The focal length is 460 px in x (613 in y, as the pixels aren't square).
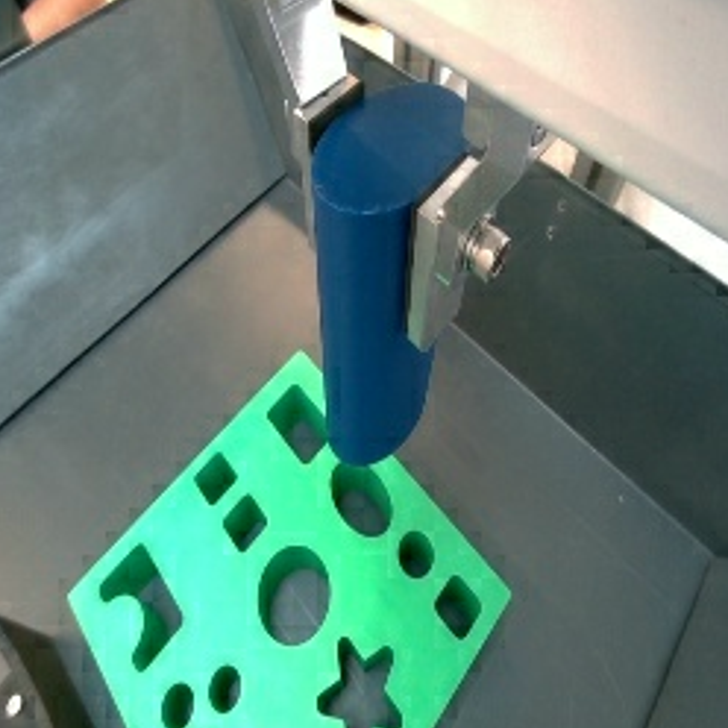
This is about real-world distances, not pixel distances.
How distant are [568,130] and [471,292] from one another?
0.39 metres

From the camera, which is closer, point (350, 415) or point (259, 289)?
point (350, 415)

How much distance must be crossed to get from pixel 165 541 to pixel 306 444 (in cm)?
13.7

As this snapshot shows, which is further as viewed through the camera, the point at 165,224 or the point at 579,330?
the point at 165,224

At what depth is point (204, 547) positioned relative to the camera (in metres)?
0.34

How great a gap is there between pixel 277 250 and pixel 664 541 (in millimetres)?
440

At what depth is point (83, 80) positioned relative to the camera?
45.7 centimetres

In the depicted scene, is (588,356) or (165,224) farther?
(165,224)

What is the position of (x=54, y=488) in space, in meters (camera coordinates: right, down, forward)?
(-0.286, 0.086, 0.413)

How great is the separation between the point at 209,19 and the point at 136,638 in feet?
1.62

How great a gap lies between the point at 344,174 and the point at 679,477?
1.279 feet

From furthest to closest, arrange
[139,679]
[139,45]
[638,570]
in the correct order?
[139,45] → [638,570] → [139,679]

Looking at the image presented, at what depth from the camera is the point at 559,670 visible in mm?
351

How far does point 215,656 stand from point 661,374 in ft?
1.20

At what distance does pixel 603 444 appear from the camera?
0.42m

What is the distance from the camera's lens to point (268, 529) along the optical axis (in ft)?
1.14

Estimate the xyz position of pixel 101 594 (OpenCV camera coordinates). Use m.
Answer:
(-0.192, 0.127, 0.328)

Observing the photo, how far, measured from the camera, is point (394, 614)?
0.32 metres

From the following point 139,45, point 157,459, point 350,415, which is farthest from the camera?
point 139,45

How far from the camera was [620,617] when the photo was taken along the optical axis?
0.37m

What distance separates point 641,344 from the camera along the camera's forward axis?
35.8 centimetres

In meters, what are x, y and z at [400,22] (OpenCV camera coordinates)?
(0.007, -0.050, 0.088)

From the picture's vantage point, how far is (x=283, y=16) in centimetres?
11.4
